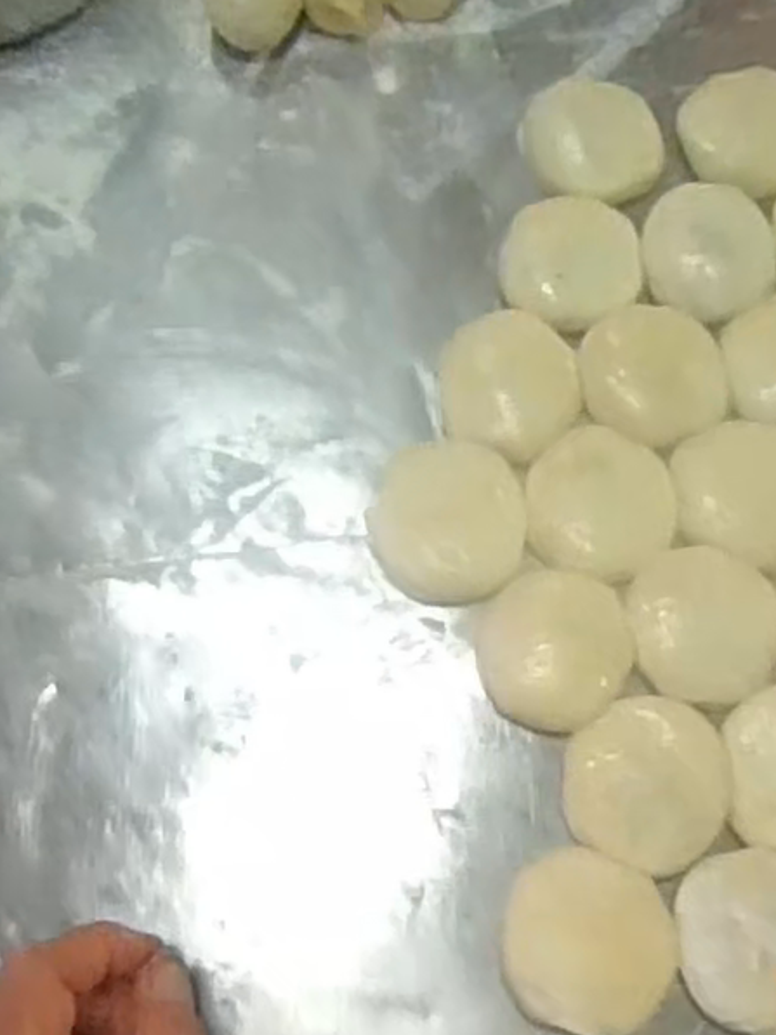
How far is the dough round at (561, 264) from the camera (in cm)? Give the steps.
Endpoints: (498, 264), (641, 264)
Actual size ≈ 6.1 cm
Size in the image = 641 − 498 = 143 px
Focal length ≈ 1190 px
Depth = focal length × actual size / size in the image = 1190 × 6.1 / 143 = 50.8 cm
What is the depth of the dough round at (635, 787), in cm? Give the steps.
Endpoints: (654, 695), (654, 878)
Actual size ≈ 6.7 cm
Size in the image = 878 − 695 = 183 px
Depth = focal length × actual size / size in the image = 1190 × 6.7 / 183 = 43.6 cm
